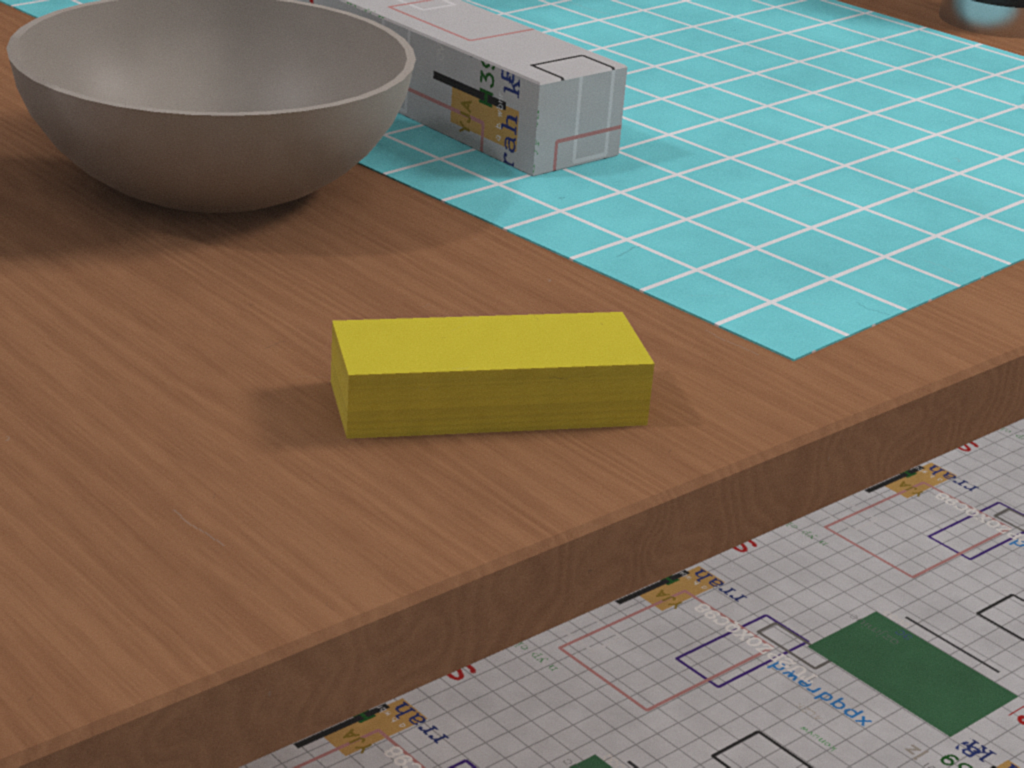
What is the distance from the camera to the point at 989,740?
1.451 meters

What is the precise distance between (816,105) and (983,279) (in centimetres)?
17.8

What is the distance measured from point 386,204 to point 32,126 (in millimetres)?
148

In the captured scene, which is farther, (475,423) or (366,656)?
(475,423)

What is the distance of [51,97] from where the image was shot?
59.9cm

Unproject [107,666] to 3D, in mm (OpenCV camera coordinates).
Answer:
(-89, 62, 407)

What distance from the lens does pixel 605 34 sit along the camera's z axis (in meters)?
0.862

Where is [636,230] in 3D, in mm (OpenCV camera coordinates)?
(44, -54, 651)

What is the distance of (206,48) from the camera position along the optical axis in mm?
707

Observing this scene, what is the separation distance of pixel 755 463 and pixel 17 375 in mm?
208

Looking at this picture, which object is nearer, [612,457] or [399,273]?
[612,457]

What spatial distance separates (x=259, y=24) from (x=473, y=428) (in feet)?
0.851

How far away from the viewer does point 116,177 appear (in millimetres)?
613

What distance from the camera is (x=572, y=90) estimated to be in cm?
68.6

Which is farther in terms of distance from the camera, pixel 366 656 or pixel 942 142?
pixel 942 142

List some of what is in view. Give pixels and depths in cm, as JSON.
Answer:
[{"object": "box", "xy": [503, 84], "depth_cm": 68.9}]

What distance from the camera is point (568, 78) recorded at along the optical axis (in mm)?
682

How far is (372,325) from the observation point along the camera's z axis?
525mm
